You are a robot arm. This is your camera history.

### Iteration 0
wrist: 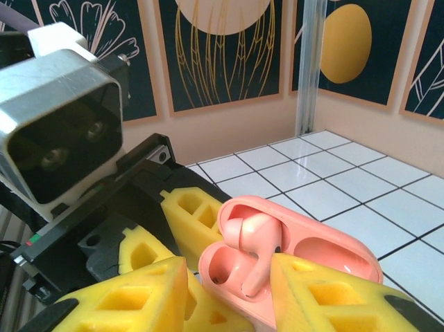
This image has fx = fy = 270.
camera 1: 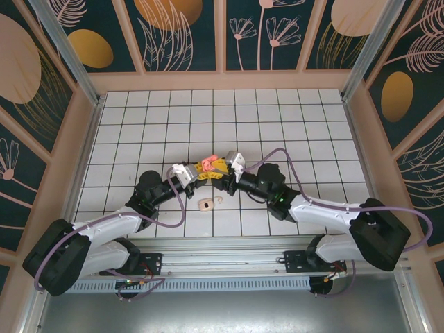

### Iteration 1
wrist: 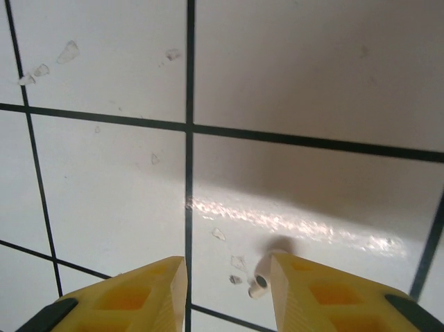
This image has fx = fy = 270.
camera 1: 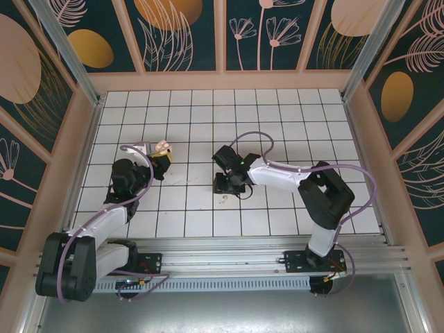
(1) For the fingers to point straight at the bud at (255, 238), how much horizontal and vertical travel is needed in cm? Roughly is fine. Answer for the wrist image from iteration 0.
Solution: right: 1 cm, up: 0 cm
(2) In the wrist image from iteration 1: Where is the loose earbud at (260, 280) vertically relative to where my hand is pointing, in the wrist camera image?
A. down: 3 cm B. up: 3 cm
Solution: A
